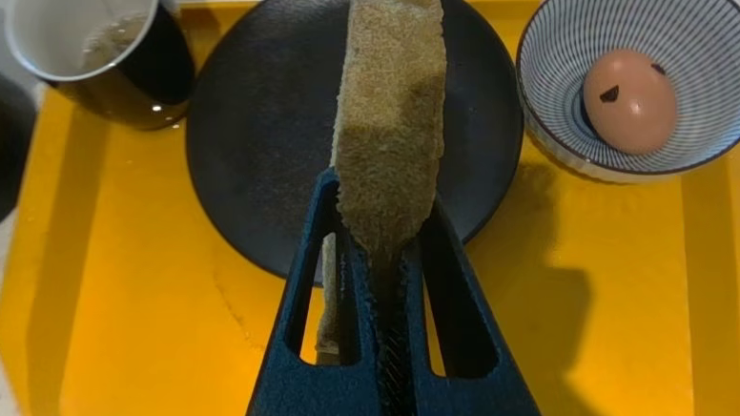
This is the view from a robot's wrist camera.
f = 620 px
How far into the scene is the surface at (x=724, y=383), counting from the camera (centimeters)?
~31.9 cm

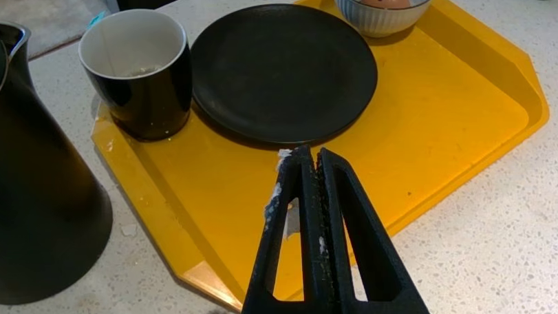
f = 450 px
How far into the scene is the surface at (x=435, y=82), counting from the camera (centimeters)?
~50.7 cm

